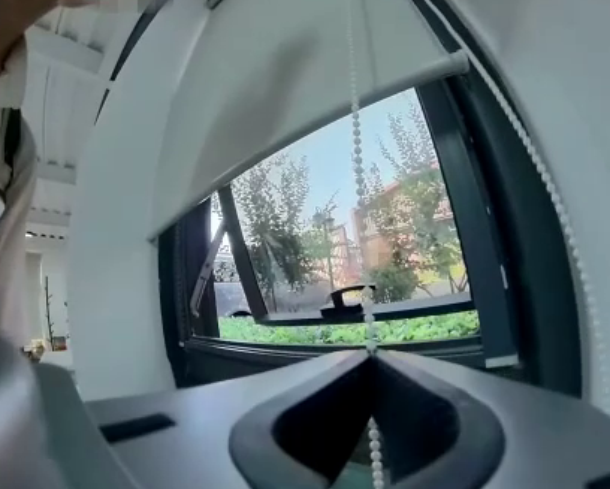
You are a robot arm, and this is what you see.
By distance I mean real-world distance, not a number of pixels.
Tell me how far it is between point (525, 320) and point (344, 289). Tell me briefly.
Approximately 16.5 inches.
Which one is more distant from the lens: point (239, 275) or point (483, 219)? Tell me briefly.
The farther one is point (239, 275).
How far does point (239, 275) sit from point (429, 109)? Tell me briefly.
About 26.6 inches apart.
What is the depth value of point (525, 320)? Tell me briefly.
Its depth is about 5.1 inches.
